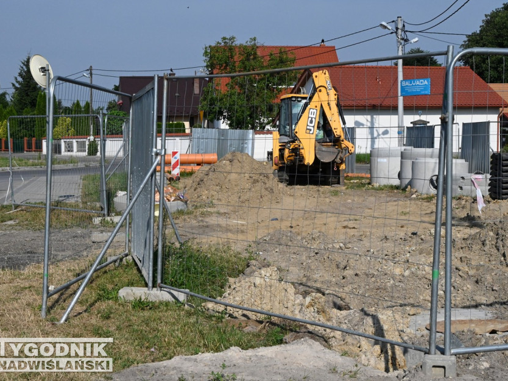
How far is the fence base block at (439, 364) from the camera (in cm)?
372.7
